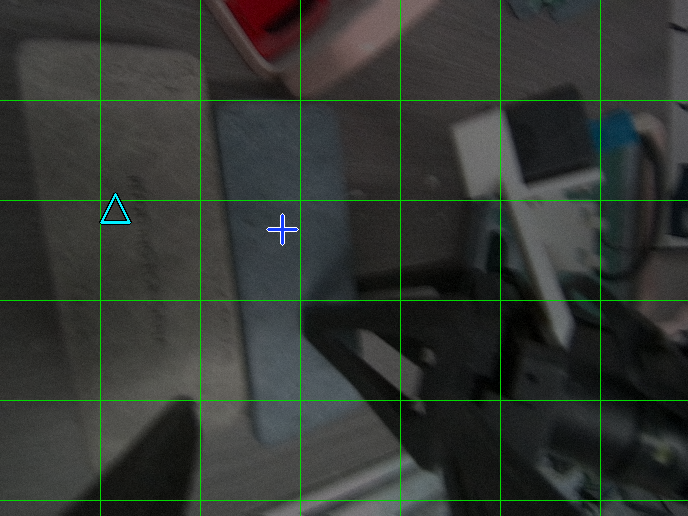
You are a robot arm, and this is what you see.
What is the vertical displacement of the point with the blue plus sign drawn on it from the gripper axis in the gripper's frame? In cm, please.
Up by 1.5 cm
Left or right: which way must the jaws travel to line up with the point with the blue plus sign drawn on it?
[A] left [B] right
[A]
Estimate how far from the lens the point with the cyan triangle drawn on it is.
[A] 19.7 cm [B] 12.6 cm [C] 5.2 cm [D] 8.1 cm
[B]
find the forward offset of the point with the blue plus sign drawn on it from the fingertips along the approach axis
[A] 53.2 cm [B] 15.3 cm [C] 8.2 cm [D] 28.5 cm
[C]
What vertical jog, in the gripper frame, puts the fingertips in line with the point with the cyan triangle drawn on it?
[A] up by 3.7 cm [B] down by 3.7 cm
[A]
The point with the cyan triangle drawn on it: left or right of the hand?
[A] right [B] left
[B]
